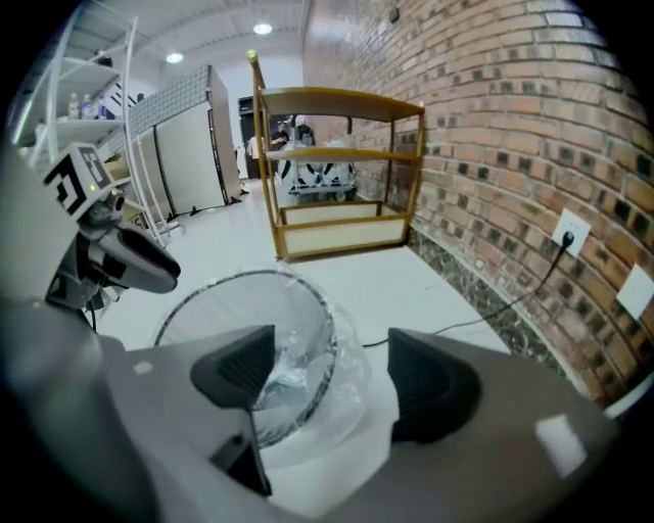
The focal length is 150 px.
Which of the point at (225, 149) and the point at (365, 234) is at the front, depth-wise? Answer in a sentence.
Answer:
The point at (365, 234) is the nearer one.
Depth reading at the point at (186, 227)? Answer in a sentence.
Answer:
The depth is 120.7 cm.
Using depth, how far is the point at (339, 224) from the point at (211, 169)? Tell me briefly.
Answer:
181.6 cm or so.
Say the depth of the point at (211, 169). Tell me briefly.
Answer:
138.1 cm or so.
